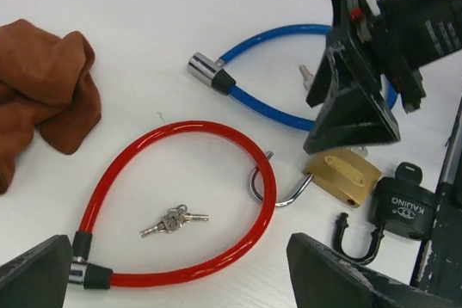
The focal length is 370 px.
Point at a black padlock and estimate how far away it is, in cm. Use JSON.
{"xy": [403, 202], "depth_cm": 36.3}
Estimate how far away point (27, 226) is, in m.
0.371
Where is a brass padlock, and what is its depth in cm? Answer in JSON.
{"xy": [344, 174], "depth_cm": 38.7}
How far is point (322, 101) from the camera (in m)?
0.372
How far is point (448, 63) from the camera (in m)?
0.484
